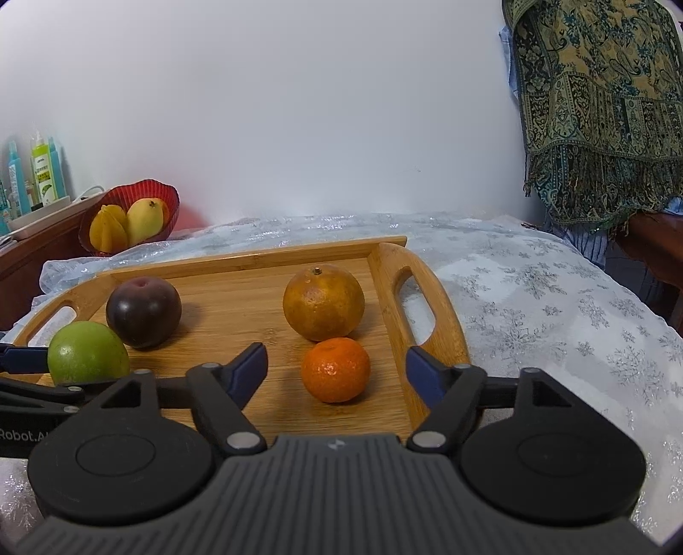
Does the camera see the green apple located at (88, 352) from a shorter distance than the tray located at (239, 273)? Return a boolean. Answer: True
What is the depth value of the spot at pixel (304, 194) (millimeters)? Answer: 621
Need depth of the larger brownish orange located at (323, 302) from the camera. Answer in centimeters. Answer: 18.6
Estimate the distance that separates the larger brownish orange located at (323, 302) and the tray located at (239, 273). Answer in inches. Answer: 6.3
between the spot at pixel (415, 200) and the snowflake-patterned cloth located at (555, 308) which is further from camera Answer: spot at pixel (415, 200)
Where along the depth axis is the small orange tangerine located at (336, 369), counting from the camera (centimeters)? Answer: 15.0
